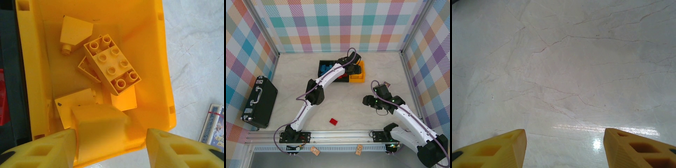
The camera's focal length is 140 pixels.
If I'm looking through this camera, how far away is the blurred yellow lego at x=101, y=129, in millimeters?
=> 106
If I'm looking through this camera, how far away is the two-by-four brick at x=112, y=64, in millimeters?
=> 141
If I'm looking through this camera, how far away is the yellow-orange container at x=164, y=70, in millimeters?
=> 130
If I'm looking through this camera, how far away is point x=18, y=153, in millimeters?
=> 61
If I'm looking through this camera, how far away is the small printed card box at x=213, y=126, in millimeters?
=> 237
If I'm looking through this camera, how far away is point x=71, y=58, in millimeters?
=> 173
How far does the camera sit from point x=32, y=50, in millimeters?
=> 90
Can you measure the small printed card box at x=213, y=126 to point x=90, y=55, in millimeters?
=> 246
